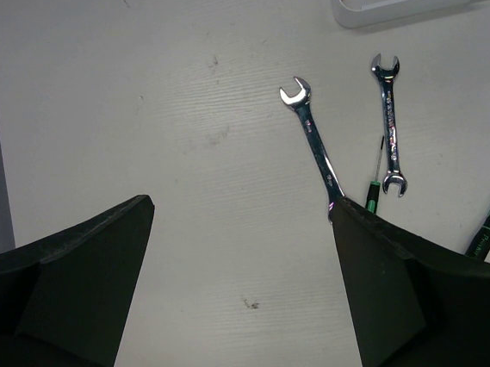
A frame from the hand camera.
**Question:** If the image is split into two equal columns numbered 0 and 1 from the right, which holds the screwdriver at x=483, y=241, column 1 or column 0?
**Answer:** column 0

**Question:** If the wrench at x=386, y=76 tows the screwdriver at x=483, y=241 behind it, which way is the pair heading in the image, right or left?
**Answer:** left

**Question:** If I tell the robot to shift its gripper leftward in the camera frame, will that help it reach the wrench at x=386, y=76?
**Answer:** no

